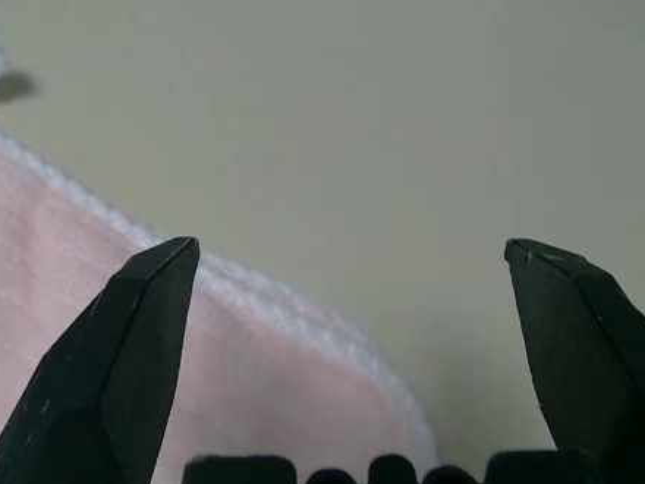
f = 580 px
Less than 52 centimetres between the lens and the spot at (389, 104)? Reply YES or NO.
Answer:
YES
How far from the camera would you say the spot at (126, 60) is?
Answer:
25.2 centimetres
What's the distance from my viewpoint to the spot at (293, 157)?
Answer:
25.2 centimetres
Please report the distance between the lens and the spot at (466, 352).
Answer:
22.8 centimetres
How far is the spot at (484, 156) from me, looking through this camera?
Answer:
28.4 centimetres
